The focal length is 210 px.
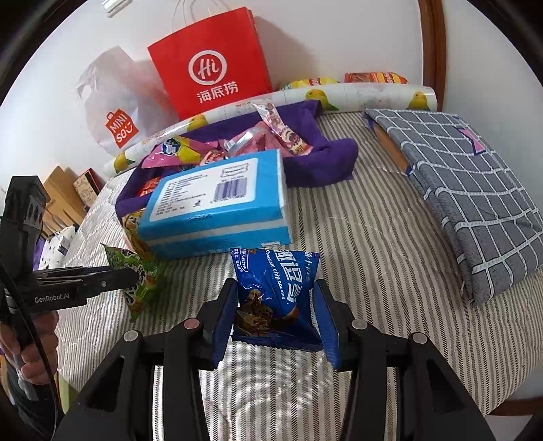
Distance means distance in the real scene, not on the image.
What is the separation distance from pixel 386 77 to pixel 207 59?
42.7 centimetres

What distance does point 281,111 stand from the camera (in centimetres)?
35.3

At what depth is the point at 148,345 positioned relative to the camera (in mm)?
64

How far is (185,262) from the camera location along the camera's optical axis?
21.6cm

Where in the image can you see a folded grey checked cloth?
(458, 187)

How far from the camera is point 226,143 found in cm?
26.6

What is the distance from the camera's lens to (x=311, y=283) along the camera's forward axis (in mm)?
112

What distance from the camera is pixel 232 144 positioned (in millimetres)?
261

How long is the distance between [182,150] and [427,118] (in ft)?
1.42

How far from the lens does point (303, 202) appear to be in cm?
23.5

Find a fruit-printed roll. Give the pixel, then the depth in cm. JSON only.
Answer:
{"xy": [356, 95], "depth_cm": 33.3}

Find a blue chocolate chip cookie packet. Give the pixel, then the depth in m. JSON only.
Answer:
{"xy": [275, 271], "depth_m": 0.110}

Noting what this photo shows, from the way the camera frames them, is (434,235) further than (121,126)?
No

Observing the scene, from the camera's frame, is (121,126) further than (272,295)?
Yes

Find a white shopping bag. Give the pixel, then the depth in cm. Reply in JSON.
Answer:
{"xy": [115, 119], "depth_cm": 35.0}

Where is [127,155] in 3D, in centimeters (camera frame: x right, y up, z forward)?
(-37.6, 19.2, 40.5)

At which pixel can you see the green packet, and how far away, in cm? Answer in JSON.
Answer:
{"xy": [143, 288], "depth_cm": 17.2}

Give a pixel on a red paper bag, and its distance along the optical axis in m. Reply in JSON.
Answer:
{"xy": [210, 64], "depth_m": 0.315}

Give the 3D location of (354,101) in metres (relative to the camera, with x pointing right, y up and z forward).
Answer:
(0.158, 0.262, 0.343)

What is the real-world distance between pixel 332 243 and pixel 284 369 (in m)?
0.12

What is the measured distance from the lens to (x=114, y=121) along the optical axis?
0.35 m

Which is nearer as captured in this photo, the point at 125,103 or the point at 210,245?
the point at 210,245

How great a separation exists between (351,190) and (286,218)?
107mm
